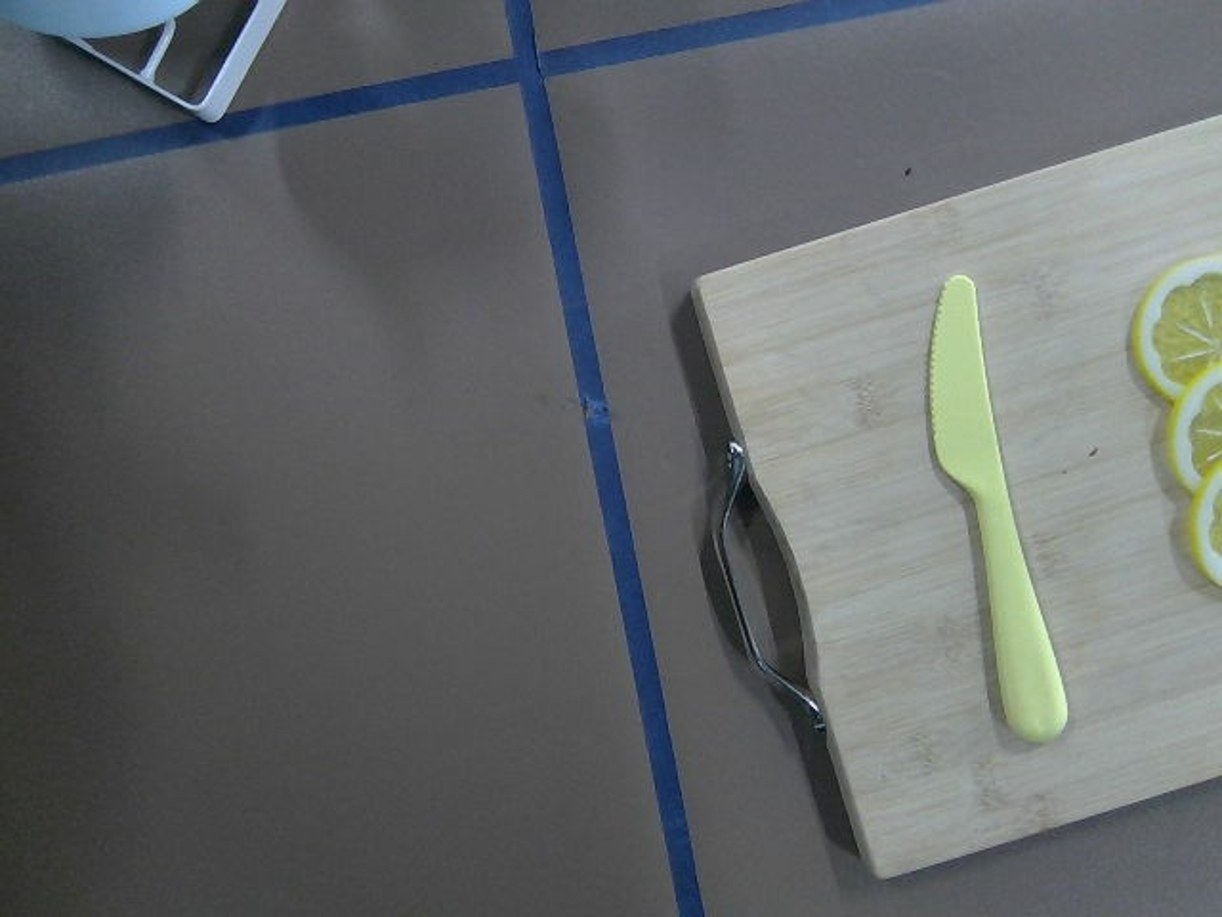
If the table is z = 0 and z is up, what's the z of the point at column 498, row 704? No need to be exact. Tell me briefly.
It's 0.00 m up.

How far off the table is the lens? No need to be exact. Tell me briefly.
It's 0.35 m up.

